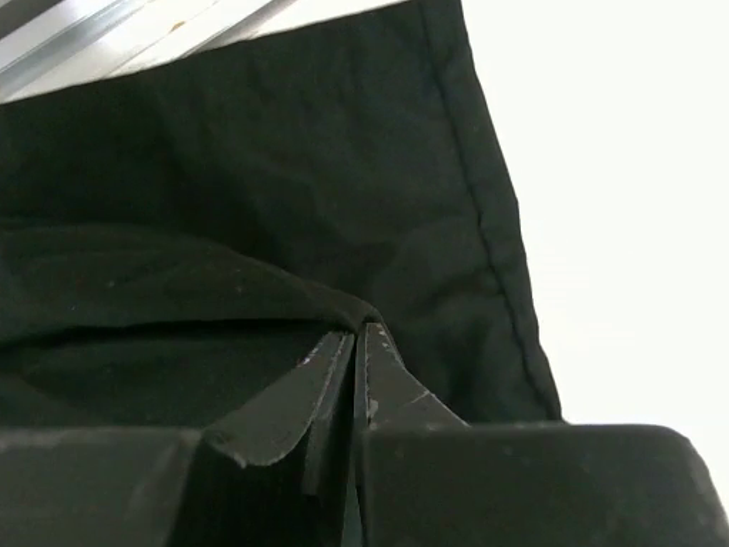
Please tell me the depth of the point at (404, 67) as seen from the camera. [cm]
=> Roughly 23.2cm from the viewpoint.
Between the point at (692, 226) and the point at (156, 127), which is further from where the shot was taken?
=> That would be the point at (692, 226).
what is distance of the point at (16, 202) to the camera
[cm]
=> The camera is 21.2cm from the point at (16, 202).
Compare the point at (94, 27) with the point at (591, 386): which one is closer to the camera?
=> The point at (94, 27) is closer.
